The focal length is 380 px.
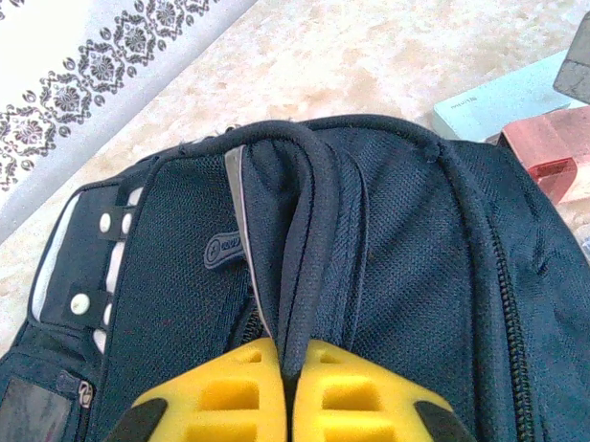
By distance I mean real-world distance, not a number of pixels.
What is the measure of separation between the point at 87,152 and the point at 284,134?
47.9 centimetres

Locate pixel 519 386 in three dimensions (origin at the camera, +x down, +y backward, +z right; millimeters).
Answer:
(41, -94, 56)

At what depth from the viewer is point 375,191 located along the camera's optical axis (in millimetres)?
122

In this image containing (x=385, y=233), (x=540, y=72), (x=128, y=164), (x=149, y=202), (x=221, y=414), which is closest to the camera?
(x=221, y=414)

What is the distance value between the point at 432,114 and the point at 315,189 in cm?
36.3

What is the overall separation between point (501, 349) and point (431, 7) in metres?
0.54

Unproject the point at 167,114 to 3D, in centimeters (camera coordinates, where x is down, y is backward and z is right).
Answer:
(-14.5, -50.7, -17.4)

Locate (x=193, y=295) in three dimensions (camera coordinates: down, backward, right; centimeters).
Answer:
(2.6, -13.1, -3.5)

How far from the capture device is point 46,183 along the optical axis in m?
0.47

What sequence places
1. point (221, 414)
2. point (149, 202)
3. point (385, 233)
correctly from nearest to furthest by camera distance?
1. point (221, 414)
2. point (385, 233)
3. point (149, 202)

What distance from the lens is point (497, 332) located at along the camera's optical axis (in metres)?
0.10

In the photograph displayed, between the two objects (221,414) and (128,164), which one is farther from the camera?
(128,164)

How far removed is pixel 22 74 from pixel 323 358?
48.6 cm

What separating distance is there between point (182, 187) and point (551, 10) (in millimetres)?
536

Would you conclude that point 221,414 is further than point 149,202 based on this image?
No

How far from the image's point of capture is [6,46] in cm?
38.5

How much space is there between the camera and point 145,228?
0.15m

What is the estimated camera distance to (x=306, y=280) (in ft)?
0.29

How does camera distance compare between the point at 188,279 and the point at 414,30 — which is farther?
the point at 414,30

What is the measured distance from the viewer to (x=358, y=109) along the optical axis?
1.446ft

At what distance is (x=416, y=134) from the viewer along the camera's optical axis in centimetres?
13.0

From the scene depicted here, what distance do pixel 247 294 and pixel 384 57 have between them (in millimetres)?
443

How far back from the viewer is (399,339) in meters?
0.10
